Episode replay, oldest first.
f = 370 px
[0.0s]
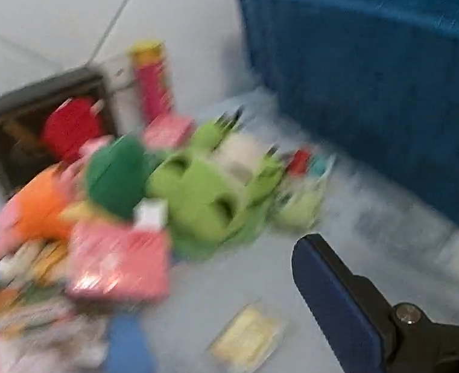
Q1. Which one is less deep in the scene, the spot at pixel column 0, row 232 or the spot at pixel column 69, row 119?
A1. The spot at pixel column 0, row 232

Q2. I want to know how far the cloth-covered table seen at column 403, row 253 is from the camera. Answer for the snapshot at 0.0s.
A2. 47.3 cm

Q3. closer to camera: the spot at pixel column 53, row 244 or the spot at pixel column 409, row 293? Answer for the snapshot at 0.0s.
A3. The spot at pixel column 409, row 293

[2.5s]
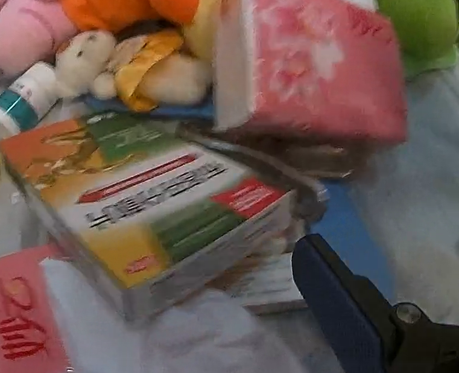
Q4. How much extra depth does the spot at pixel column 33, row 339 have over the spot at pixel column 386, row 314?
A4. 3.8 cm

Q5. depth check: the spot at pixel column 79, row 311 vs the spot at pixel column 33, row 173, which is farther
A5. The spot at pixel column 33, row 173

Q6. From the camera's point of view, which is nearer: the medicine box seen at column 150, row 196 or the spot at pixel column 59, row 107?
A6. The medicine box seen at column 150, row 196

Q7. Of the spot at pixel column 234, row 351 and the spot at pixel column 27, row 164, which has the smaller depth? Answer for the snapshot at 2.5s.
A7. The spot at pixel column 234, row 351

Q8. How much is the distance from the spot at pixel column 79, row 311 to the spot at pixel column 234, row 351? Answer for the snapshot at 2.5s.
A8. 5.8 cm

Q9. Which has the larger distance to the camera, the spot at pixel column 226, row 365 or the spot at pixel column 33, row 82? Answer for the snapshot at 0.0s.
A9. The spot at pixel column 33, row 82

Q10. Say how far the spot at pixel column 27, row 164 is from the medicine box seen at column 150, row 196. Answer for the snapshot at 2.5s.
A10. 7.1 cm

